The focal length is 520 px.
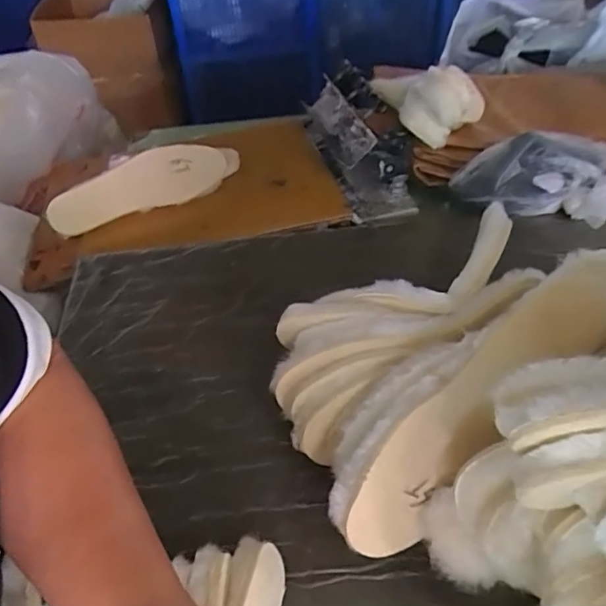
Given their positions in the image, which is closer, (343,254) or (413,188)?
(343,254)

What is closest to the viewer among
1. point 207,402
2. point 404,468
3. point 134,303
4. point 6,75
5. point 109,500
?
point 109,500

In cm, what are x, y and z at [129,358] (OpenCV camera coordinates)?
(-19.8, 6.3, 59.7)

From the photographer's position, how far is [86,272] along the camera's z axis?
705 mm

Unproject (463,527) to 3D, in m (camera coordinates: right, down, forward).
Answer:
(0.118, 0.166, 0.383)

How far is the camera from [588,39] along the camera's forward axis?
117.4cm

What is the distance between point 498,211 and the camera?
0.55 metres

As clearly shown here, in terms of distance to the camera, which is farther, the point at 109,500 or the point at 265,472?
the point at 265,472

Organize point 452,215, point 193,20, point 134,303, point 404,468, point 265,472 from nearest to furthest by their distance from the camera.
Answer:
point 404,468 → point 265,472 → point 134,303 → point 452,215 → point 193,20

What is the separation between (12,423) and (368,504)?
0.25 m

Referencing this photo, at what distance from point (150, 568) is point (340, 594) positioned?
0.657 feet

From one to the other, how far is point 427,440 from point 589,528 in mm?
127

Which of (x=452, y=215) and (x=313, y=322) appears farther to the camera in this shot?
(x=452, y=215)

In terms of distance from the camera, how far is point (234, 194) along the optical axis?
34.82 inches

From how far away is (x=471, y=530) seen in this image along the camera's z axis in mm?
376

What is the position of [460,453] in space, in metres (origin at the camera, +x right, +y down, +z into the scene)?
(0.126, 0.120, 0.417)

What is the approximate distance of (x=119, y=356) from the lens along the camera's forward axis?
0.60 m

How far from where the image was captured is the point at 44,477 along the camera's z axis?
296 mm

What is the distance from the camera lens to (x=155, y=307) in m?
0.67

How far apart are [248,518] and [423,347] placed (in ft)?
0.73

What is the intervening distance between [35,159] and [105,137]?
0.32 m

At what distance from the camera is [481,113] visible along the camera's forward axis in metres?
0.94

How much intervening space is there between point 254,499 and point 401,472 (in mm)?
154
